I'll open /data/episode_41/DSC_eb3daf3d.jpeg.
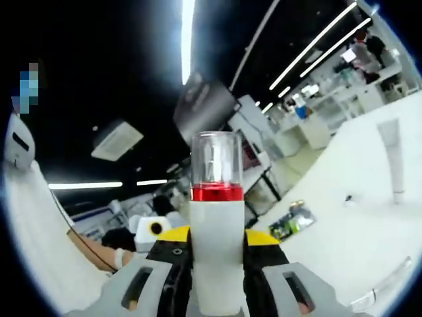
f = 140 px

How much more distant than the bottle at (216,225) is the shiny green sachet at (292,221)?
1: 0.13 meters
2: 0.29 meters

2

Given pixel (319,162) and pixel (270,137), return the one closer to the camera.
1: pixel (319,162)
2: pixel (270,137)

1

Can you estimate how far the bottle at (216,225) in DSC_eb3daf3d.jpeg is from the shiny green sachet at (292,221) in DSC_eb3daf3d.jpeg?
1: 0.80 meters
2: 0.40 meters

2

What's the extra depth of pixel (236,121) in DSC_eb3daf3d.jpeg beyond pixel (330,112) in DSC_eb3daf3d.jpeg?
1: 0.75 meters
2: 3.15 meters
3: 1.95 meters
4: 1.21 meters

2

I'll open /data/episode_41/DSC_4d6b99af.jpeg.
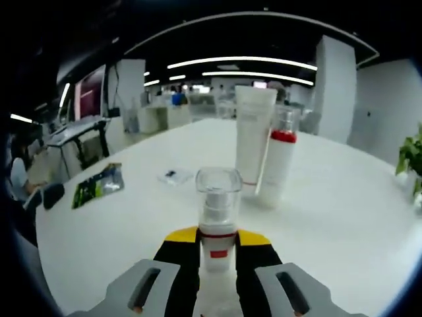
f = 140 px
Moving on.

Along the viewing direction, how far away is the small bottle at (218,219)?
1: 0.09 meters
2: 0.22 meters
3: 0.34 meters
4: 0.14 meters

1

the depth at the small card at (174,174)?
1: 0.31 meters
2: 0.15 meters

1

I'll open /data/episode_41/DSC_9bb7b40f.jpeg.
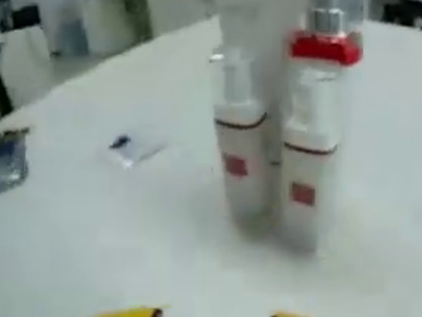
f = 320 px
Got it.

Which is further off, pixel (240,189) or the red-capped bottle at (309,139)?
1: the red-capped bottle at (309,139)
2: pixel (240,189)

2

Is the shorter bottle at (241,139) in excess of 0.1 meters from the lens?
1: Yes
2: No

1

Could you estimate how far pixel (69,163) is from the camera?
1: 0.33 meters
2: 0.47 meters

1

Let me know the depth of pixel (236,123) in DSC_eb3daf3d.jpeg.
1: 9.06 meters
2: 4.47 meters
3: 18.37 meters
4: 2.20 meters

2

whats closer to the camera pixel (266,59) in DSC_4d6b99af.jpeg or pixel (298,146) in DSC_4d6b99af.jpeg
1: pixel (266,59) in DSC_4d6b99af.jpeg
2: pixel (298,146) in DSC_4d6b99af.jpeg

2

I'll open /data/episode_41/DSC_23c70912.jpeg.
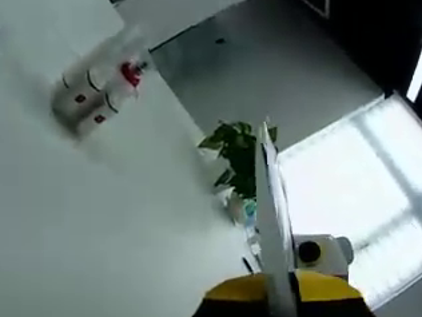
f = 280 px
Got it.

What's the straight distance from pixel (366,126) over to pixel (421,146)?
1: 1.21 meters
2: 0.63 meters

2

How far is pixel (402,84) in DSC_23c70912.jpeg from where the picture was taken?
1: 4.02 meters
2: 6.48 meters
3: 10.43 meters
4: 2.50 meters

4

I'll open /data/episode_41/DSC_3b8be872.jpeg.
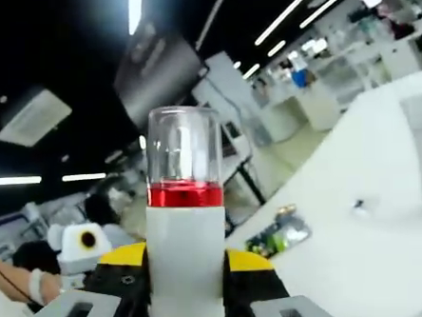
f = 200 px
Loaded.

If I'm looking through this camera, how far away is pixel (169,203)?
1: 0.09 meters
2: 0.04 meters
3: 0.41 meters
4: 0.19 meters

1

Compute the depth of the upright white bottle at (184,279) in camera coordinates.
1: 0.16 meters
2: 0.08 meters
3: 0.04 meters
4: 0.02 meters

2

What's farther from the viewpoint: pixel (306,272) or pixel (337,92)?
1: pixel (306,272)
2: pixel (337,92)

2

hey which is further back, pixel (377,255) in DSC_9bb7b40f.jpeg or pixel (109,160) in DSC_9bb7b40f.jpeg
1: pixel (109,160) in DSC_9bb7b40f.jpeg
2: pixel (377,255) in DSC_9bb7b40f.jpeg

1

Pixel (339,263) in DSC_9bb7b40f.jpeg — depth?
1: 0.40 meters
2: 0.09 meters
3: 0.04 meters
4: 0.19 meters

4

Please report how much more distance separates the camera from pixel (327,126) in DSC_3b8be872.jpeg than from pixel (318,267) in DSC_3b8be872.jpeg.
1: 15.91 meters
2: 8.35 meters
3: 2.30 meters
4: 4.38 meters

3

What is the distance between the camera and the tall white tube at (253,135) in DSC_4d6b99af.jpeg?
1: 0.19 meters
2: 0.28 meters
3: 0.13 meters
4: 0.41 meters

1

